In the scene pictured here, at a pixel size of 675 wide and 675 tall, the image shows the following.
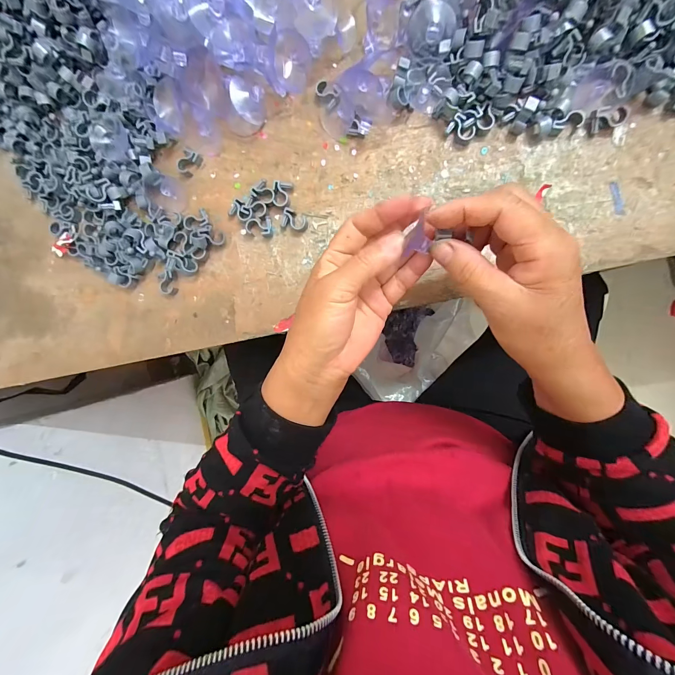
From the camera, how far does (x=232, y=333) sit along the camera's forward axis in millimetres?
315

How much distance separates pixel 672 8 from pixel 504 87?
12.7 cm

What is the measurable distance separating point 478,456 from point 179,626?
0.856 ft

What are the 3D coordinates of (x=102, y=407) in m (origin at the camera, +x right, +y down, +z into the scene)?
(-0.496, 0.147, 0.642)

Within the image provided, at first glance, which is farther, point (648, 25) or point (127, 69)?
point (127, 69)

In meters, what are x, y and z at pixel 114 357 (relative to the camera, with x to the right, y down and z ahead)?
(-0.245, 0.022, 0.334)

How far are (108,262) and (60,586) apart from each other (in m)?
0.572

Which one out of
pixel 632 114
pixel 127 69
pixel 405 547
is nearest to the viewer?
pixel 405 547

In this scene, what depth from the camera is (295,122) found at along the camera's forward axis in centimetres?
30.1

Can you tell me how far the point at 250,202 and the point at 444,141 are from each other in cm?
19.4

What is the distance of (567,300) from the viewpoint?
171 mm

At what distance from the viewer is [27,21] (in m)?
0.288

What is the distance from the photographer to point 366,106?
0.935 feet

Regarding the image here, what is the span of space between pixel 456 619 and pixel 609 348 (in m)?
1.236

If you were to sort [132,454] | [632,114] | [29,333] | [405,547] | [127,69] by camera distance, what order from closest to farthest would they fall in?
[405,547] → [632,114] → [127,69] → [29,333] → [132,454]

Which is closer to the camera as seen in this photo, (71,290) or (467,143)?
(467,143)

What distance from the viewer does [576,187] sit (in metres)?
0.273

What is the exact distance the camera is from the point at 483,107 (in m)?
0.272

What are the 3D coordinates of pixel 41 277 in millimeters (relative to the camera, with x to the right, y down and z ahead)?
(-328, -67, 337)

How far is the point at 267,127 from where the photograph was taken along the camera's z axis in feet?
0.999

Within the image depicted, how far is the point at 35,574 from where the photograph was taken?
18.77 inches

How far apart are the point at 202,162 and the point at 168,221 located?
70 mm

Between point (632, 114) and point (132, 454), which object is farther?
point (132, 454)
